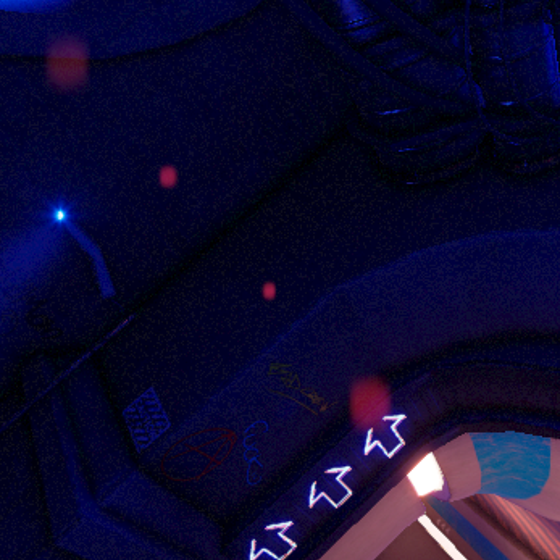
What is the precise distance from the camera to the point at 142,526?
728cm

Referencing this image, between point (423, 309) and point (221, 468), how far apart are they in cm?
401

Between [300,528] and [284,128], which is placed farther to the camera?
[300,528]

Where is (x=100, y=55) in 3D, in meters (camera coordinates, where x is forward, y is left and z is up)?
(6.92, 2.57, 3.21)

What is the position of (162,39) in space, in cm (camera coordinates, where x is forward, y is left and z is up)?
(726, 176, 358)

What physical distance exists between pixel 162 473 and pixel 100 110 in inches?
218

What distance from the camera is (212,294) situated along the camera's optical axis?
8816 millimetres

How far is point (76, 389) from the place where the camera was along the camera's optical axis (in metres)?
8.34

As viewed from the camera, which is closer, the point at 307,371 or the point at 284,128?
the point at 307,371

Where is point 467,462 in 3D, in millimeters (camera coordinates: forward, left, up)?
(13491, -4438, -4358)

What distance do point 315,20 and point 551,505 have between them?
1697 centimetres

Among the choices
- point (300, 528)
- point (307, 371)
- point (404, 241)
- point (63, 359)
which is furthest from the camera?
point (300, 528)

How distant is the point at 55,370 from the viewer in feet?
28.3

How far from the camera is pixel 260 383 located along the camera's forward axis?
25.7 feet

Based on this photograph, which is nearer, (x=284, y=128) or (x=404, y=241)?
(x=404, y=241)

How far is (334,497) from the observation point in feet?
33.9

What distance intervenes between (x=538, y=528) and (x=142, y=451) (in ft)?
97.4

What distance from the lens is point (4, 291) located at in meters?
8.07

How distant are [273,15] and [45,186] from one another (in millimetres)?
4674

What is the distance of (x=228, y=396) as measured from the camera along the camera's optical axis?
7596mm

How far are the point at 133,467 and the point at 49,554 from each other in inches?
55.7

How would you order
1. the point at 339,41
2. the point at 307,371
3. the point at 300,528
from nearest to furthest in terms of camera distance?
the point at 339,41 < the point at 307,371 < the point at 300,528

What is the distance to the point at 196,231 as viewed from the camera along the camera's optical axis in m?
9.49
